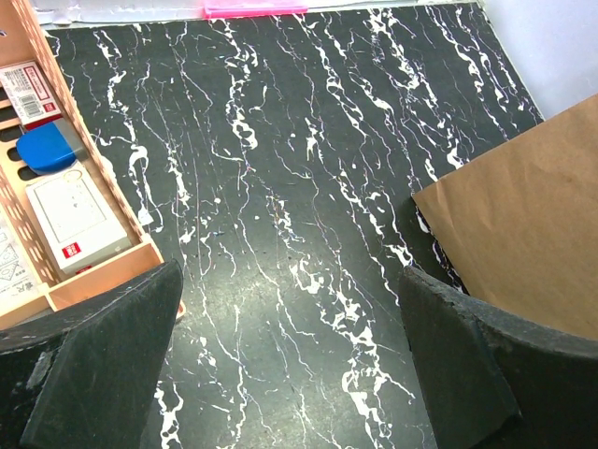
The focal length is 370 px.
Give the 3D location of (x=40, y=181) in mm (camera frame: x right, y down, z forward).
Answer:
(-233, -42, 335)

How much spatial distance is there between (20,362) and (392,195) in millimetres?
469

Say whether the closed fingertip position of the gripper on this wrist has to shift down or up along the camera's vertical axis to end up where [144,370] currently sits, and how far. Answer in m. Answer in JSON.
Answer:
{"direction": "down", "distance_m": 0.026}

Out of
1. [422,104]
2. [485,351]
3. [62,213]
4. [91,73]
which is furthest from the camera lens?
[422,104]

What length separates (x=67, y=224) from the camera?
305 millimetres

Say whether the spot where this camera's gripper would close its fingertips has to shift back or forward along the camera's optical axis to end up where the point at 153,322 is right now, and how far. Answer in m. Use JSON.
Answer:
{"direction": "back", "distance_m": 0.028}

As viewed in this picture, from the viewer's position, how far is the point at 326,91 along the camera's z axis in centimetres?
51.3

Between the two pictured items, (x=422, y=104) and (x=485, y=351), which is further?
(x=422, y=104)

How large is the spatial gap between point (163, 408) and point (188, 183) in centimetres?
23.0

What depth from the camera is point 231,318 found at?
0.381 metres

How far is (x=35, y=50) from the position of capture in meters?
0.360

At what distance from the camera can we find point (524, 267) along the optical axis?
37.9cm

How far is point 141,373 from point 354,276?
0.347 m

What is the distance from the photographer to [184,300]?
0.373 m

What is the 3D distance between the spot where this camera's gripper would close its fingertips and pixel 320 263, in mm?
283

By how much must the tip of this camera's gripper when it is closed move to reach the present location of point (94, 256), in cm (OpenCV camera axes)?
(-15.6, 0.5, 14.2)

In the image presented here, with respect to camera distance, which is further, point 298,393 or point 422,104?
point 422,104

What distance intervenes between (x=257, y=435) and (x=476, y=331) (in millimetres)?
332

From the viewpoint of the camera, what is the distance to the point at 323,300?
0.416 meters

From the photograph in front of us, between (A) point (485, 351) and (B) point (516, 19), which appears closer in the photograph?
(A) point (485, 351)

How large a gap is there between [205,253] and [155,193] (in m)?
0.086

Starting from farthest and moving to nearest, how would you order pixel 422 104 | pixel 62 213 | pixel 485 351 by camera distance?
1. pixel 422 104
2. pixel 62 213
3. pixel 485 351

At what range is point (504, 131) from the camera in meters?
0.597

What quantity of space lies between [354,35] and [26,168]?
0.479 m

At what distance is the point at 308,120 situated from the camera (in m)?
0.489

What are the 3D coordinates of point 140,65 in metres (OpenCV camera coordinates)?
(-0.184, -0.195, 0.441)

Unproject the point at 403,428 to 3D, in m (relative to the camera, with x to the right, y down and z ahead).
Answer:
(0.122, 0.221, 0.398)
